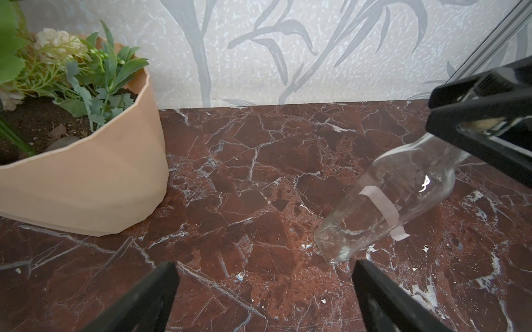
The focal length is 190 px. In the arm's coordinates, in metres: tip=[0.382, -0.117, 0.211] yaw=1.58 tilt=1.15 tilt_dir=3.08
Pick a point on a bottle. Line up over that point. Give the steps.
Bottle: pixel (402, 184)
Going straight down, the gripper lands at: (241, 304)
Gap right in the picture ≈ 0.115 m
Gap up in the picture ≈ 0.064 m
Picture right, in the arm's axes = (cos(yaw), sin(yaw)) = (cos(1.58), sin(1.58)) = (-0.009, 1.000)
Picture up, in the arm's axes = (-sin(yaw), cos(yaw)) = (-1.000, -0.009)
Move = gap right * picture right + gap up * picture up = 0.115 * (-0.009, 1.000) + 0.064 * (-1.000, -0.009) = (-0.065, 0.114) m
New position = tip + move = (0.382, -0.117) + (-0.065, 0.114) = (0.317, -0.003) m
Distance to move = sqrt((-0.065)^2 + 0.114^2) = 0.131 m
Lined up to begin with (within 0.02 m)? 0.131 >= 0.02, so no
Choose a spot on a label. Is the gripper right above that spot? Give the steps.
Label: pixel (379, 205)
Going straight down, the gripper lands at: (241, 304)
Gap right in the picture ≈ 0.113 m
Gap up in the picture ≈ 0.061 m
Picture right, in the arm's axes = (cos(yaw), sin(yaw)) = (cos(1.58), sin(1.58)) = (-0.009, 1.000)
Picture up, in the arm's axes = (-sin(yaw), cos(yaw)) = (-1.000, -0.009)
Move = gap right * picture right + gap up * picture up = 0.113 * (-0.009, 1.000) + 0.061 * (-1.000, -0.009) = (-0.062, 0.112) m
New position = tip + move = (0.382, -0.117) + (-0.062, 0.112) = (0.320, -0.005) m
Distance to move = sqrt((-0.062)^2 + 0.112^2) = 0.128 m
Lined up (within 0.02 m)? 0.128 >= 0.02, so no
